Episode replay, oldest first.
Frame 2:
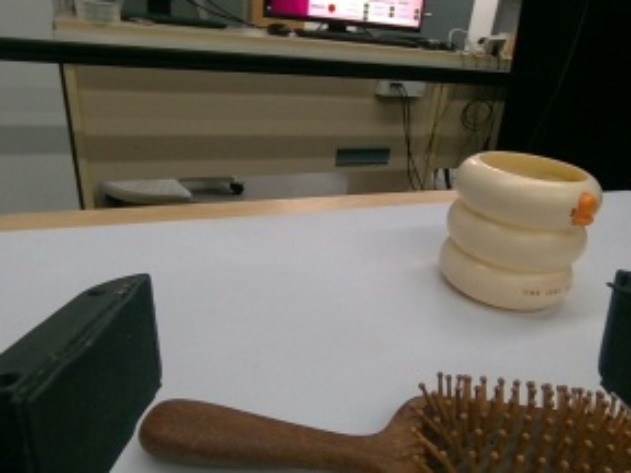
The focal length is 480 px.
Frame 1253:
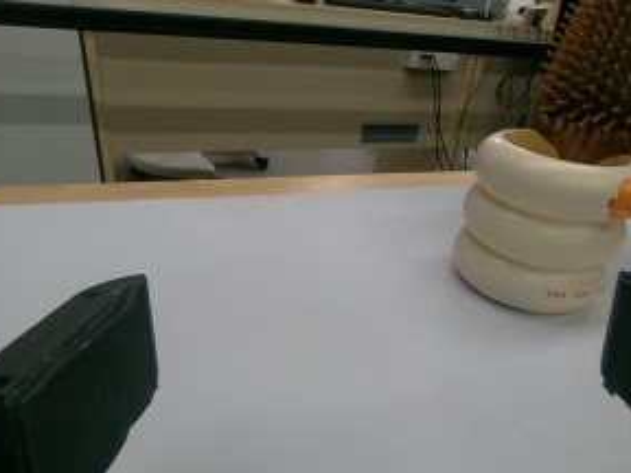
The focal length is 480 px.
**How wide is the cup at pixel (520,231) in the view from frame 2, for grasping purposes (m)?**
0.098

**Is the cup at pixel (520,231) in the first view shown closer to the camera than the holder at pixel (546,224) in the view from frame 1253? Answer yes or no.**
No.

